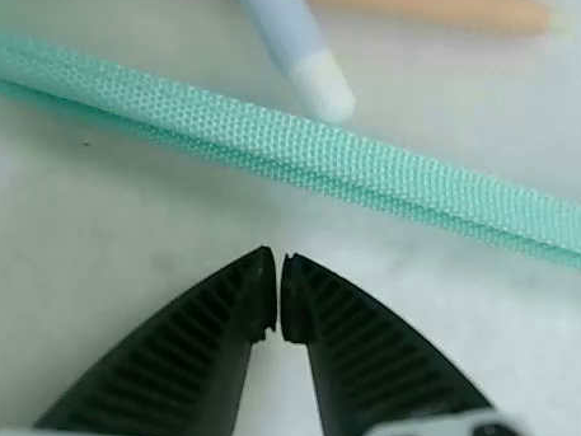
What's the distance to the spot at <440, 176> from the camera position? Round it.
roughly 14 cm
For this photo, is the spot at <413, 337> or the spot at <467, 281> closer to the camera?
the spot at <413, 337>
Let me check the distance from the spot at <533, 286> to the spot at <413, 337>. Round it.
roughly 8 cm
